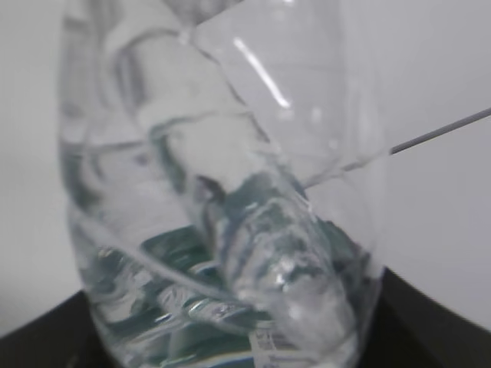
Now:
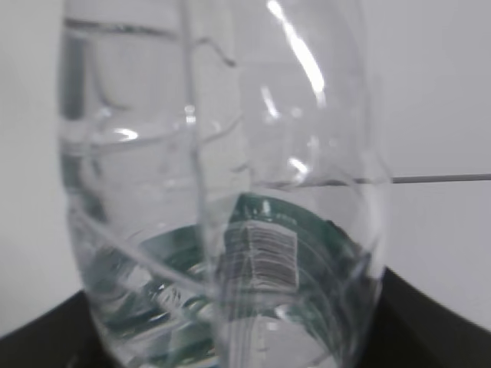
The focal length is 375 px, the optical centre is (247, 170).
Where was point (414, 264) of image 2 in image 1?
out of view
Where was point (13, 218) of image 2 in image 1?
hidden
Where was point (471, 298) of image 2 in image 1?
out of view
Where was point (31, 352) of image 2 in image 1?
on the gripper
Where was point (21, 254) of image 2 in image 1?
hidden
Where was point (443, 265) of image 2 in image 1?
out of view
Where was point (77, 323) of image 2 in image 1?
on the gripper
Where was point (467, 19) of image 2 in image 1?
out of view
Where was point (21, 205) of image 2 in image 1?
hidden
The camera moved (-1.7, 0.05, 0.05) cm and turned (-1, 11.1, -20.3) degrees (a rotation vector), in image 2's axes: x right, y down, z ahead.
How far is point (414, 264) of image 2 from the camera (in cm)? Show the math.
Same point in image 1: out of view, so can't triangulate
Depth by eye ≈ 28.0 cm
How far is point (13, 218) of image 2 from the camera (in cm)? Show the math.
Same point in image 1: hidden, so can't triangulate
Depth by eye ≈ 25.6 cm
